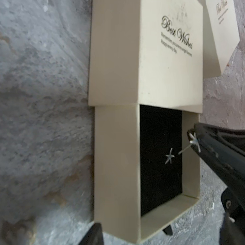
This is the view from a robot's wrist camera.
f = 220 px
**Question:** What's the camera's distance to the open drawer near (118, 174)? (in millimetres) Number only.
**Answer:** 116

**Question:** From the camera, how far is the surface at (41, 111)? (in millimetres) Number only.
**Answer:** 110

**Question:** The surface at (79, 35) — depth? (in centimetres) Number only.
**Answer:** 12

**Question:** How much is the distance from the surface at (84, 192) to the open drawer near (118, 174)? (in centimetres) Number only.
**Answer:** 2

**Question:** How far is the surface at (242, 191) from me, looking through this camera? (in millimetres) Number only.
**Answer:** 110

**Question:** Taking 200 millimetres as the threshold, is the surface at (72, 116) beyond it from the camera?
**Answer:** no

